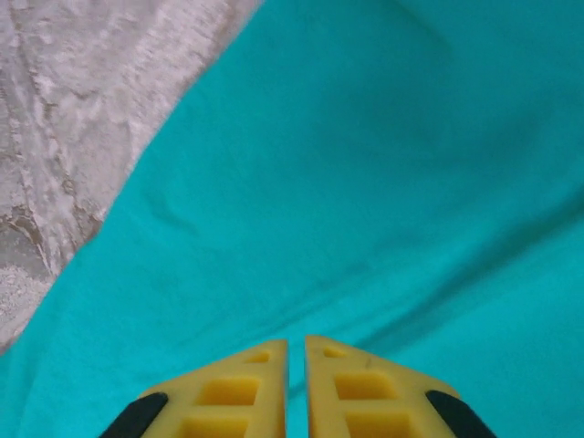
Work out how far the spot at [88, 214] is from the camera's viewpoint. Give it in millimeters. 209 mm.
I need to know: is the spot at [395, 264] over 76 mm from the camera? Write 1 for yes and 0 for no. 1
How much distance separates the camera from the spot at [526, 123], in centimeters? 12.7 cm.
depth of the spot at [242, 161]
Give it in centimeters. 16.6 cm.
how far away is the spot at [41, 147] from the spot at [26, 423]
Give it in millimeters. 188 mm.
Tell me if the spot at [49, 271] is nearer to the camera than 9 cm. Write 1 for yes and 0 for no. 0
